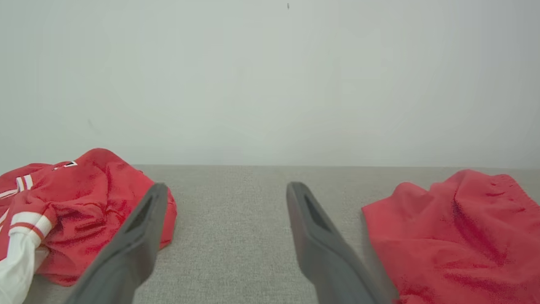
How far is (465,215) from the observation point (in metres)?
0.306

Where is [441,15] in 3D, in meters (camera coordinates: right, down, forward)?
(0.320, -0.256, 0.633)

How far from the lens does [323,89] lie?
0.657 meters

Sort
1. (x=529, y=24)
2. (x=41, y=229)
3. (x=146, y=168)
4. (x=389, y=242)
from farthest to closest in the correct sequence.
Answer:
1. (x=529, y=24)
2. (x=146, y=168)
3. (x=389, y=242)
4. (x=41, y=229)

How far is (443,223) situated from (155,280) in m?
0.281

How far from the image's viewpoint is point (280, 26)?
609 mm

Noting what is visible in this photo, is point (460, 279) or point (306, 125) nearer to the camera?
point (460, 279)

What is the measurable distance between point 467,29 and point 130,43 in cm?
65.8

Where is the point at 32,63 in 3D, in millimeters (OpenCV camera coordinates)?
(-496, -191, 571)

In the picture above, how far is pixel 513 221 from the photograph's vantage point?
29.5cm

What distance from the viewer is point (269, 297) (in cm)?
24.6

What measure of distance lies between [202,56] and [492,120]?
2.070 feet

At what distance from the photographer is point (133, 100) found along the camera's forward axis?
62.2 cm

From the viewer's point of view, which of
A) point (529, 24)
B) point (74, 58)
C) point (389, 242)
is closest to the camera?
point (389, 242)

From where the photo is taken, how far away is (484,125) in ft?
2.347

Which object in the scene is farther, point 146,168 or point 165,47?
point 165,47

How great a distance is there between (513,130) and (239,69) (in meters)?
0.611

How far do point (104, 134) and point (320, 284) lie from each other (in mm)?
683

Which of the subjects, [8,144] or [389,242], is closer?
[389,242]

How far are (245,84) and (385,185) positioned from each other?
343 millimetres

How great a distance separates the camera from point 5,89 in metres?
0.579

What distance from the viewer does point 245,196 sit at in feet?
1.303

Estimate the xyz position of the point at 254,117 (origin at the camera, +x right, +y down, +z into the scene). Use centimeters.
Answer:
(-3.4, -7.3, 66.2)
